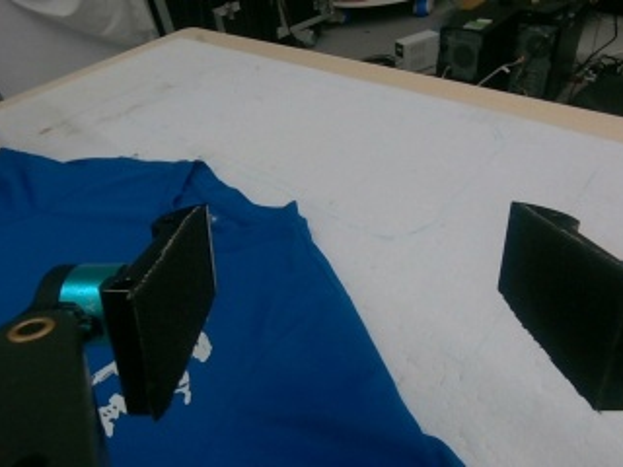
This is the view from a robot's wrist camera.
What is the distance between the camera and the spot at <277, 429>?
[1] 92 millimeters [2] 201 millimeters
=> 2
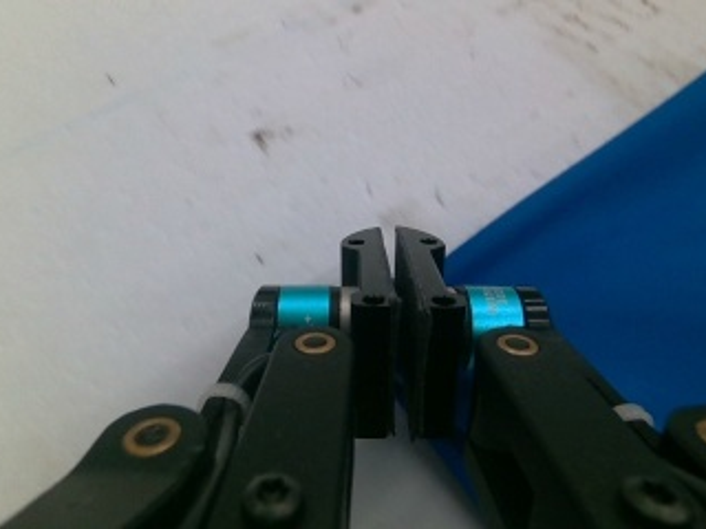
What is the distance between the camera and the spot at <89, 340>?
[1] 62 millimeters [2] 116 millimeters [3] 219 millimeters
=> 2
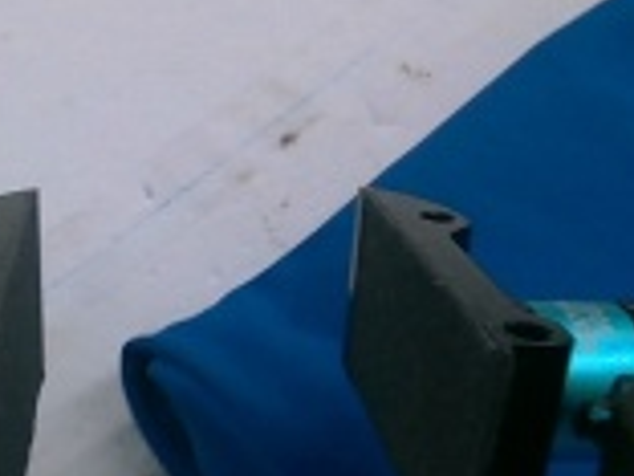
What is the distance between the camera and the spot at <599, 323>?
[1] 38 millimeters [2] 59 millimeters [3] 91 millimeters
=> 3
